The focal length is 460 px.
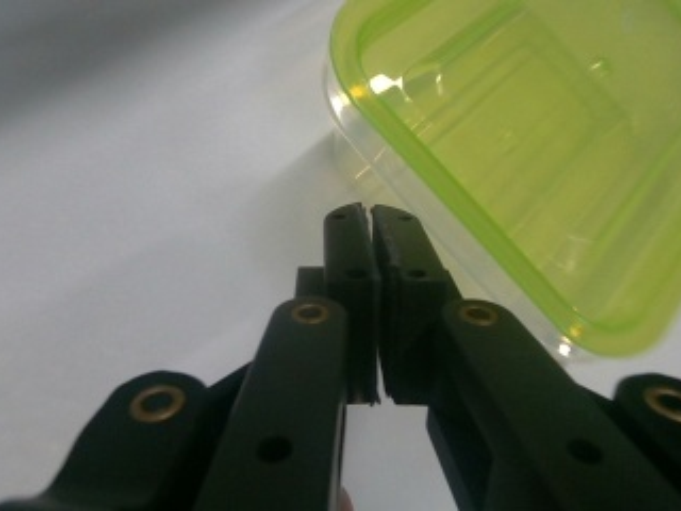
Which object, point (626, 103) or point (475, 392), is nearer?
point (475, 392)

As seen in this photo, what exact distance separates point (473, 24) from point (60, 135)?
0.496 feet

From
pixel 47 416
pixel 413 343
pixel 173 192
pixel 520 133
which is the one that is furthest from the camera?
pixel 520 133

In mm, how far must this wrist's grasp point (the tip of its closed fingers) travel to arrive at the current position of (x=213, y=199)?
52

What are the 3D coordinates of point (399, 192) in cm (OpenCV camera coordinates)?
(1.9, -2.0, 14.9)

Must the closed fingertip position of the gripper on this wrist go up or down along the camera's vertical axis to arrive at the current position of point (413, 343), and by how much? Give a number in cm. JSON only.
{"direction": "down", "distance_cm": 2.0}

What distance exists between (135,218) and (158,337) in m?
0.03

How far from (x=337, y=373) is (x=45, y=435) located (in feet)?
0.29

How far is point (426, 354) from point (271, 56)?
0.389ft

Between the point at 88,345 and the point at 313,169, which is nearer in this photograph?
the point at 88,345

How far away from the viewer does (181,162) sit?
0.450 ft

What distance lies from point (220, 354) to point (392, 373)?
0.202 ft

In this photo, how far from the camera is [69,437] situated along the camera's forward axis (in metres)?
0.11

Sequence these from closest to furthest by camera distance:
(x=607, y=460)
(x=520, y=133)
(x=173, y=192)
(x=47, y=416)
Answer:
1. (x=607, y=460)
2. (x=47, y=416)
3. (x=173, y=192)
4. (x=520, y=133)

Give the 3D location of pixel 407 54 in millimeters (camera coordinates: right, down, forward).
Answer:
(24, -71, 163)

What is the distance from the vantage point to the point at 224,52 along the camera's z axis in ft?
0.49

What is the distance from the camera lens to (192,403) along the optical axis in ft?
0.20

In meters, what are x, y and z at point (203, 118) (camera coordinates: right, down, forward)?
(-0.043, -0.043, 0.143)

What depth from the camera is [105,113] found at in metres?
0.13

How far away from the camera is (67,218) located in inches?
4.87

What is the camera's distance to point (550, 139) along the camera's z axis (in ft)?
0.59

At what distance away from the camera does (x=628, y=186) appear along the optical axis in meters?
0.19

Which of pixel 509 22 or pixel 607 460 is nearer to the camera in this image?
pixel 607 460

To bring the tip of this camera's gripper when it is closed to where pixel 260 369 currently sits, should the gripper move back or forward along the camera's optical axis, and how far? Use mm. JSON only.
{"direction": "back", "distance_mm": 43}

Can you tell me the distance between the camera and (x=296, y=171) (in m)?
0.15

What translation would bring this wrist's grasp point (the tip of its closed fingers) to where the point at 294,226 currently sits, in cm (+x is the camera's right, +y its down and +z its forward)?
(-1.8, -0.4, 3.5)

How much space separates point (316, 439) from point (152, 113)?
119mm
